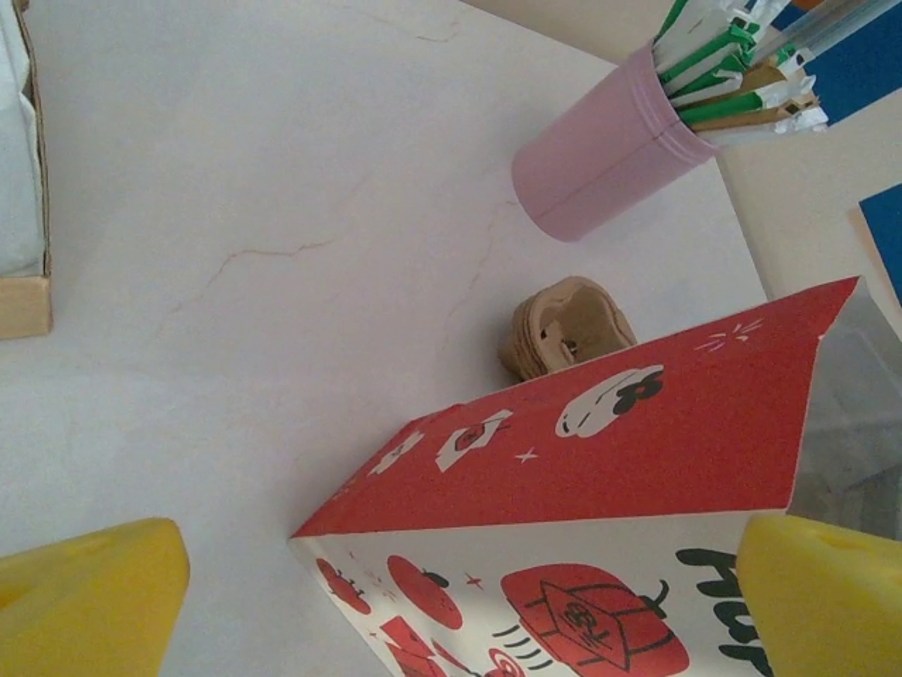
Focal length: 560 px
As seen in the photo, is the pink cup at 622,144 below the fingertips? no
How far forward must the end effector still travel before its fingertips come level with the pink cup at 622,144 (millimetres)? 379
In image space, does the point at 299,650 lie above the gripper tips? no
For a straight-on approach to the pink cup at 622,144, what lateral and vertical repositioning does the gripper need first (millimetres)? right by 127 / up by 22
